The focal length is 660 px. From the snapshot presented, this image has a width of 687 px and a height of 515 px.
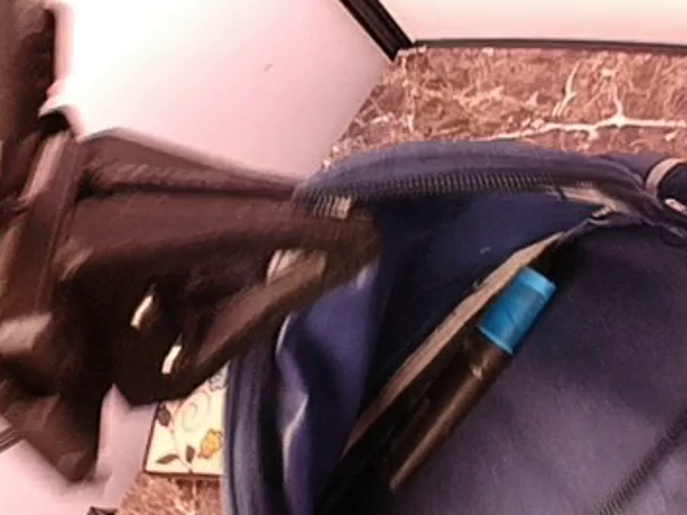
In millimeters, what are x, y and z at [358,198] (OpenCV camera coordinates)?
(4, -15, 173)

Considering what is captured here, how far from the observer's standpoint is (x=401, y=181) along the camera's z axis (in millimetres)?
165

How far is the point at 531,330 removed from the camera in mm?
215

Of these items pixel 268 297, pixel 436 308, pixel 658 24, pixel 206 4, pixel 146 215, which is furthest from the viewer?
pixel 206 4

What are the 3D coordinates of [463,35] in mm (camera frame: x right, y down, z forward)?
(145, -278, 790)

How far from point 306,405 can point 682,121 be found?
45.2cm

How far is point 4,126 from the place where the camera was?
0.419ft

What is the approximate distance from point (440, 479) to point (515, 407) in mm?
38

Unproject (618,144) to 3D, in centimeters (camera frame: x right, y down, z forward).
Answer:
(23.6, -10.0, 53.5)

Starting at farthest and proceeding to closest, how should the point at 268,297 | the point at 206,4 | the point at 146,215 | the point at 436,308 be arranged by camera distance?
the point at 206,4, the point at 436,308, the point at 268,297, the point at 146,215

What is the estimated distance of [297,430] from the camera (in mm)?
203

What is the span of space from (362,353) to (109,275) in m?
0.096

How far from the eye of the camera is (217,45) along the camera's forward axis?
0.750m

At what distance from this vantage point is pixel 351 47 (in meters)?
0.864

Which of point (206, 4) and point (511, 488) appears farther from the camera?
point (206, 4)

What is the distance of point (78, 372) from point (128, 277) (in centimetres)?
2.8

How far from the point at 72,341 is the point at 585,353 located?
5.91 inches

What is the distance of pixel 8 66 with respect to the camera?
116 millimetres

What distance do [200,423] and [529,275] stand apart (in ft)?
1.791

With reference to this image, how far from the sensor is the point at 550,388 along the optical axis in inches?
8.01

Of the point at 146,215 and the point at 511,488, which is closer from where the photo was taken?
the point at 146,215

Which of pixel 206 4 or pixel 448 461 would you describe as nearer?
pixel 448 461

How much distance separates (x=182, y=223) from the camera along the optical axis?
0.157 m
